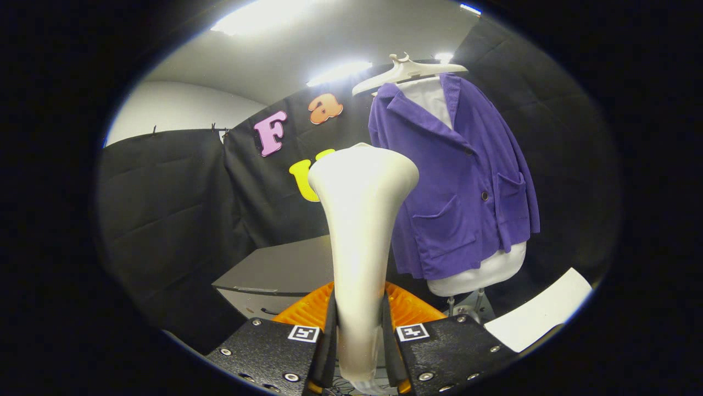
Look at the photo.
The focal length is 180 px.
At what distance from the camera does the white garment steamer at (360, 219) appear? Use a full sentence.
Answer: From where the picture was taken, the white garment steamer at (360, 219) is about 12 centimetres away.
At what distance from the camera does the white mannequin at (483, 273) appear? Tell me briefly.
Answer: The white mannequin at (483, 273) sits 39 centimetres from the camera.
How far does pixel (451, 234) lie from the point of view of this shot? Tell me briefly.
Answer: Pixel (451, 234) has a depth from the camera of 41 centimetres.
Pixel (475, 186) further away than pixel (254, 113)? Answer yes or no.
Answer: No
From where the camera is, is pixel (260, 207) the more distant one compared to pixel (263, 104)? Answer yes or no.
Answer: No
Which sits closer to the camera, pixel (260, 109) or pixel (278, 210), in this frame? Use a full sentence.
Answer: Of the two, pixel (260, 109) and pixel (278, 210), the one nearest the camera is pixel (278, 210).
